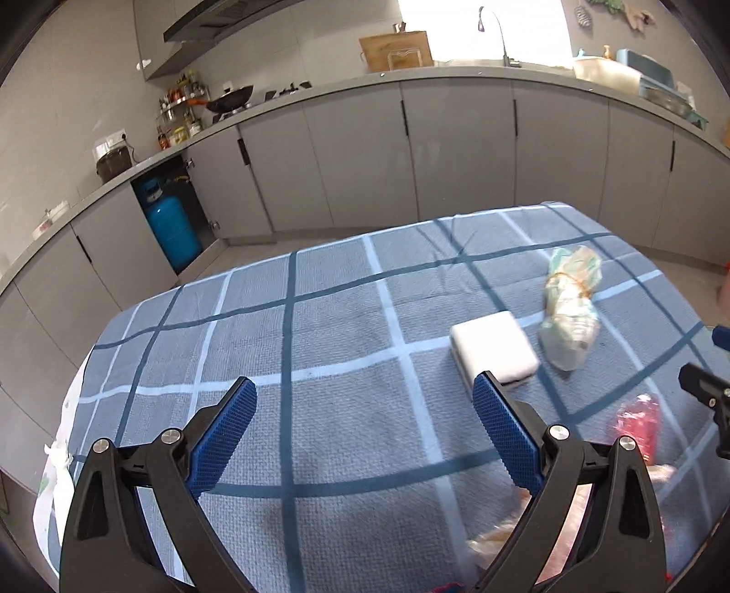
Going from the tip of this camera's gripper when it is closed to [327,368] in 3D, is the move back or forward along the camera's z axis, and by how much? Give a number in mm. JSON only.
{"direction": "forward", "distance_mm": 108}

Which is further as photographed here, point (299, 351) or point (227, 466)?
point (299, 351)

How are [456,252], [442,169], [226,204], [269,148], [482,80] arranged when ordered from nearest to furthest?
[456,252] → [482,80] → [442,169] → [269,148] → [226,204]

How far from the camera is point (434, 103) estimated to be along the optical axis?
848mm

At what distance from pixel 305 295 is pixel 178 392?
0.183m

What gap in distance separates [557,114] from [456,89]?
402 mm

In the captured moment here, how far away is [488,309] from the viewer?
24.9 cm

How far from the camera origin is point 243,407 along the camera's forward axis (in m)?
0.097

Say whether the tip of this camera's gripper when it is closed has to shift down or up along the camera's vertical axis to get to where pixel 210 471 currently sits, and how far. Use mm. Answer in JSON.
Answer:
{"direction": "down", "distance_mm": 17}

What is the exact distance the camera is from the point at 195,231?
160.7 cm

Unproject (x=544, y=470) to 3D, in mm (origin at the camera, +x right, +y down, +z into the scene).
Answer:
(49, 46, 53)

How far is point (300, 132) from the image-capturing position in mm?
1079

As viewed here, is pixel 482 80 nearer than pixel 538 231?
No

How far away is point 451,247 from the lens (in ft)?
1.084

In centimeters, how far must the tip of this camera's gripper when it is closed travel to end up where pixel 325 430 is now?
9.3

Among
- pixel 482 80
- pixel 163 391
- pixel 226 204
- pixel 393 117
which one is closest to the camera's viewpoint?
pixel 163 391

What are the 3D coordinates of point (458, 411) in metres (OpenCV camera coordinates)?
(0.070, 0.081, 0.183)

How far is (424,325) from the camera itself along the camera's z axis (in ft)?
0.813

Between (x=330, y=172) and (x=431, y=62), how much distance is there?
0.836 meters

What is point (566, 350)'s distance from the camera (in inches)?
6.58

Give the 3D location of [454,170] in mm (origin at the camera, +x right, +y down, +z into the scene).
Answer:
(375, -520, 1012)

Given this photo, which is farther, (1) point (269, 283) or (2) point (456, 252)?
(1) point (269, 283)

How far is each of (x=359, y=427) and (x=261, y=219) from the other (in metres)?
1.512

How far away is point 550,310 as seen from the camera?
0.209m

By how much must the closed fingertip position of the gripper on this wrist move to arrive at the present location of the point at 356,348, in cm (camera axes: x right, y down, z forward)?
(-0.5, 0.9, 11.8)

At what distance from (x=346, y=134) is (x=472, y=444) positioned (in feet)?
3.893

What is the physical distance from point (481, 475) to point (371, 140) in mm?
1169
